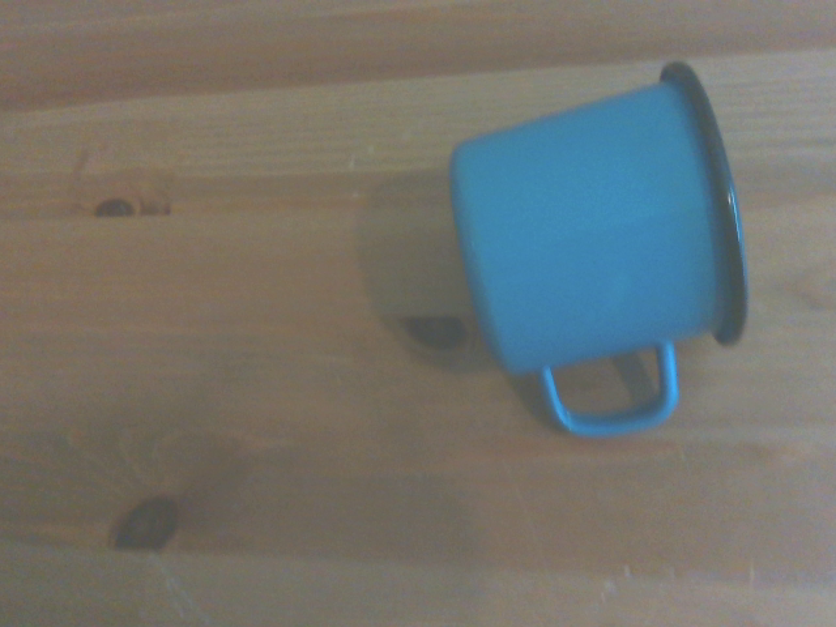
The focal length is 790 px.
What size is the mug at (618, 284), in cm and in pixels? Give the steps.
True size ~ 11.7 cm
Endpoints: (561, 112), (663, 419)
Size in pixels = sqrt((663 - 561)**2 + (419 - 112)**2) = 324 px
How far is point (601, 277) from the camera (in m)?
0.237
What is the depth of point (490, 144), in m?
0.252
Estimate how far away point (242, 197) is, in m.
0.349
